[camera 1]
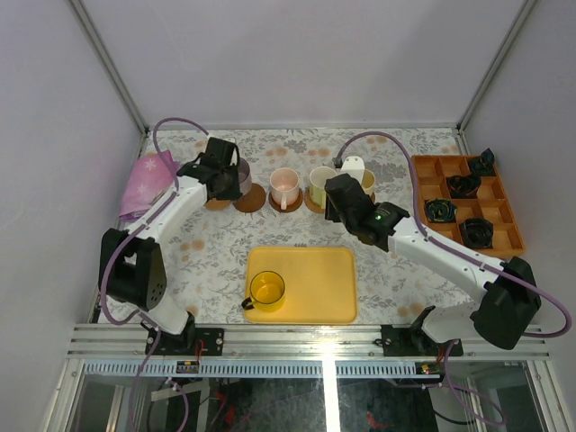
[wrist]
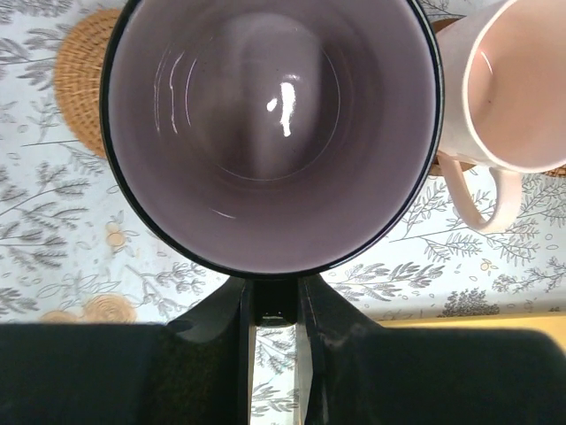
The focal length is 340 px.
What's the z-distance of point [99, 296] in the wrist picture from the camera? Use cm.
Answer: About 26.8 centimetres.
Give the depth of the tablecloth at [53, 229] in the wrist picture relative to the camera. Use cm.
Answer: About 25.1 centimetres.
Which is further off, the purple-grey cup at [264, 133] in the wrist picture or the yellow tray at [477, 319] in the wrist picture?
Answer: The yellow tray.
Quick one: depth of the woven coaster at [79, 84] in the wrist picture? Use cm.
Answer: About 22.5 centimetres.
